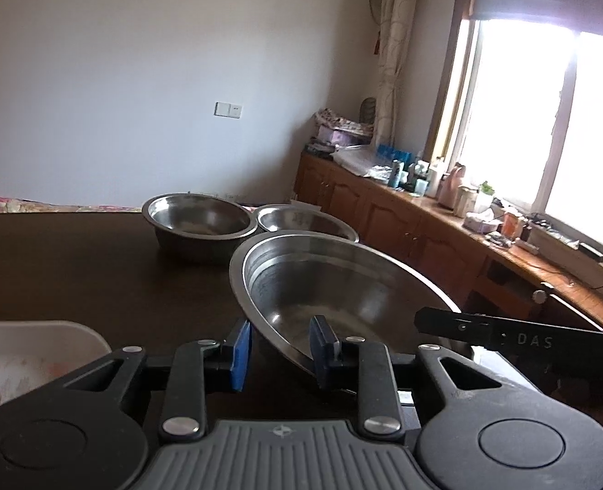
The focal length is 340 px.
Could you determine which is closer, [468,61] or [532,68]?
[532,68]

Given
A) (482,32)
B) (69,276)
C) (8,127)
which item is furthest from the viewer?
(482,32)

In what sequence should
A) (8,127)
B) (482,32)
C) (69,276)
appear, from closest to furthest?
(69,276) → (8,127) → (482,32)

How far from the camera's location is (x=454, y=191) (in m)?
1.499

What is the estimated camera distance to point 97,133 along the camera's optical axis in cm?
160.0

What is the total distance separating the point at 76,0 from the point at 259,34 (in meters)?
1.119

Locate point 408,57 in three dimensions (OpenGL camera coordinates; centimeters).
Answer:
(69.0, 117.9, -185.8)

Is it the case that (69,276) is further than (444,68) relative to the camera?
No

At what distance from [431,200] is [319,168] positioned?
2.452 ft

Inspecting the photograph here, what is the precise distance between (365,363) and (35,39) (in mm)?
2126

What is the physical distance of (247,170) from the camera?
2.142 m

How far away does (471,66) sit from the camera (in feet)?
5.272

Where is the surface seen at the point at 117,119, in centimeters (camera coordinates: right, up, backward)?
(-101.8, 70.7, -162.5)

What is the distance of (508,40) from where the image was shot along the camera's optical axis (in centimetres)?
140.3

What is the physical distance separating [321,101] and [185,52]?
3.126 feet

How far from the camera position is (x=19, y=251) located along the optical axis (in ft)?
0.877

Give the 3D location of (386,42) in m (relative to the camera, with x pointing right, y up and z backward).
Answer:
(0.545, 1.257, -1.820)

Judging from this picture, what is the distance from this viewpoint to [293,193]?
2353 mm

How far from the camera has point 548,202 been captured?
1317 mm

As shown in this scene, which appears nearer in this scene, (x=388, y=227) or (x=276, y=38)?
(x=388, y=227)

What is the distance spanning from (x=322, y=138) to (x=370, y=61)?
0.732 metres

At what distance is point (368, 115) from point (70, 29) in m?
1.962

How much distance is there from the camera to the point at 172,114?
1767 millimetres
